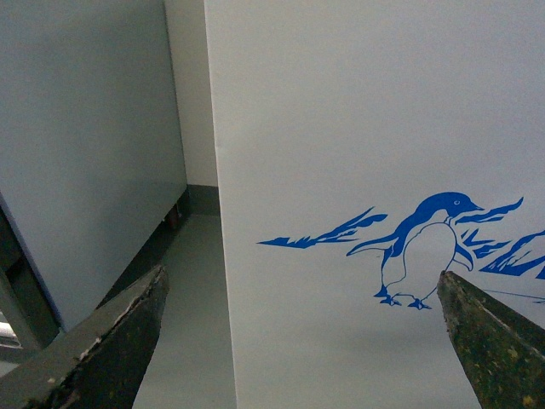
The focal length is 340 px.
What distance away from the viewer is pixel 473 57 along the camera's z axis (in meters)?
0.22

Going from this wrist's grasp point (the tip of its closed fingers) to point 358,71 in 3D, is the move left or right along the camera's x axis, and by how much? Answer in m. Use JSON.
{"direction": "right", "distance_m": 0.051}

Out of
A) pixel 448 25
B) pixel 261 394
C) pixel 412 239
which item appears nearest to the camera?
pixel 448 25

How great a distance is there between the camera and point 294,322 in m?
0.39

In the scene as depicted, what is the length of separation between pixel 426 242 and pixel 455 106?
4.71 inches

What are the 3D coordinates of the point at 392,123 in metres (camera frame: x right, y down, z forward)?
(0.088, -0.063, 0.250)

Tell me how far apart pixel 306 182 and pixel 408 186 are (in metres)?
0.08

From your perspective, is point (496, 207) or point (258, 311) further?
point (258, 311)

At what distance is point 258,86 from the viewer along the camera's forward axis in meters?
0.25

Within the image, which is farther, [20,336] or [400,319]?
[20,336]

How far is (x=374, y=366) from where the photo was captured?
1.321 ft

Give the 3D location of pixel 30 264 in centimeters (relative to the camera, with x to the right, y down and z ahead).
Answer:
(-34.9, 7.9, 48.5)

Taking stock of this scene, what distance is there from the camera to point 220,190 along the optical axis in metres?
0.30

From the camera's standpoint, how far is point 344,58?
231mm

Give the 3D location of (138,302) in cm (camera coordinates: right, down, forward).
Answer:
(-3.2, 2.2, 8.0)

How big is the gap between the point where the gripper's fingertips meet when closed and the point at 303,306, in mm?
283

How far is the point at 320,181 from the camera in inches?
11.20

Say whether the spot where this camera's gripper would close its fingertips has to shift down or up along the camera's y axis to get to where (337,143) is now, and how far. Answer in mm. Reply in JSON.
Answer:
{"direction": "up", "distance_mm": 73}

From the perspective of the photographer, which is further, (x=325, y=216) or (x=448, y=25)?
(x=325, y=216)

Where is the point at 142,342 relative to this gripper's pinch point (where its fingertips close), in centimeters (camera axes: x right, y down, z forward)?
(-4.1, 1.2, -1.8)

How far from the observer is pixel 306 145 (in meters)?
0.27

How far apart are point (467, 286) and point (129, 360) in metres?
0.09

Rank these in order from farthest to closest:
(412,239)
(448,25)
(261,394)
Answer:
1. (261,394)
2. (412,239)
3. (448,25)

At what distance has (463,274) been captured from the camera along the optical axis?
311mm

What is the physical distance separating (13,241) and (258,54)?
42.9 cm

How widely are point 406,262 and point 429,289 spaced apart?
41 mm

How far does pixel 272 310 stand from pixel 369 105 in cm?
24.5
